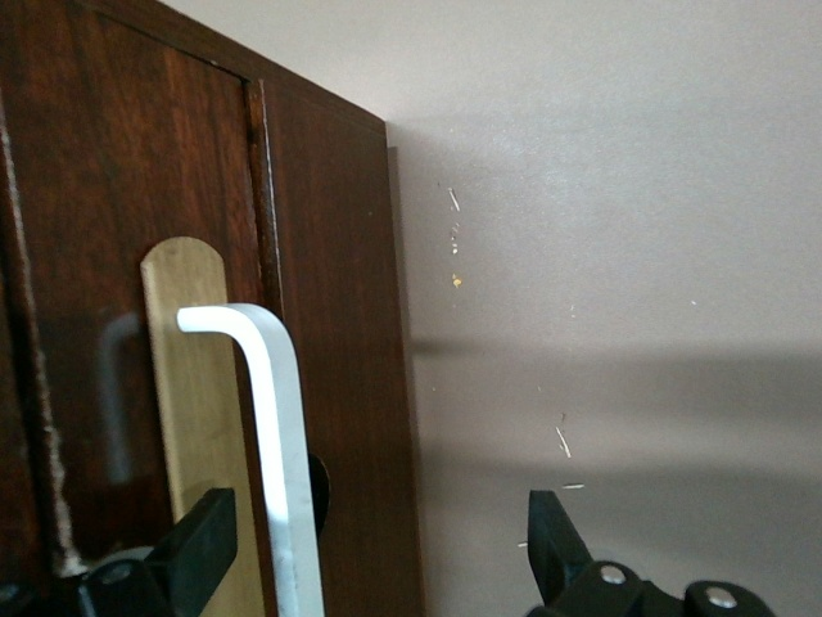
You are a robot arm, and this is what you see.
what in-plane offset gets the end effector aligned with the bar at <285, 463> in the wrist cam view

1.0 inches left, then 0.9 inches up

What's the depth of the bar at <285, 463> in this frame?

5.4 inches

